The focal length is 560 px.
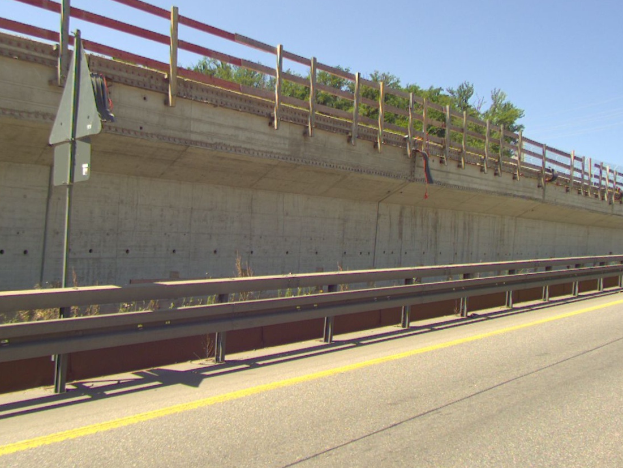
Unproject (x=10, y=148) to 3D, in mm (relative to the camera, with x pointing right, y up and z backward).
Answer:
(-4833, 1333, -8441)

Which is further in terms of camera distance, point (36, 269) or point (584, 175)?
point (584, 175)

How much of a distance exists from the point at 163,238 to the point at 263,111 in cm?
330

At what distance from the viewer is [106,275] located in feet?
33.5

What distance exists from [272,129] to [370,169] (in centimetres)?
363

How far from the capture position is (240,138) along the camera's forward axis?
11263mm

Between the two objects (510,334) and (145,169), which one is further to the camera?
(145,169)

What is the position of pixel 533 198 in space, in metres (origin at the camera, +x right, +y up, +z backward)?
(8.30, 1.31, -22.88)

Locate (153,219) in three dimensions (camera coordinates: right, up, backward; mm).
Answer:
(-3174, 280, -10931)

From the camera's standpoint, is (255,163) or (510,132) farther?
(510,132)

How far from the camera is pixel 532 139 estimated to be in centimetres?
2222

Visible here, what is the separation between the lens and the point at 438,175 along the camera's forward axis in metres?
17.2

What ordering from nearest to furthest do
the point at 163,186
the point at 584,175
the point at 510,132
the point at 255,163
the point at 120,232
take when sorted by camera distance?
1. the point at 120,232
2. the point at 163,186
3. the point at 255,163
4. the point at 510,132
5. the point at 584,175

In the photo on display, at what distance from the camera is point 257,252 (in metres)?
13.2

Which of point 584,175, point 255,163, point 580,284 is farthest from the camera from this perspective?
point 584,175

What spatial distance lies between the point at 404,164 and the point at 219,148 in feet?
21.5

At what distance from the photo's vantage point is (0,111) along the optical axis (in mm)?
7664

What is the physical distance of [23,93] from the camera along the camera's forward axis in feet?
25.9

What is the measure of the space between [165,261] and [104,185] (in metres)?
2.01

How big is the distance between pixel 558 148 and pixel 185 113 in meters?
18.7

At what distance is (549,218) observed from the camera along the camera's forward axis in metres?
27.1

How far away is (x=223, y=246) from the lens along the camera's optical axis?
40.5 feet

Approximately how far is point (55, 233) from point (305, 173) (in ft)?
19.5
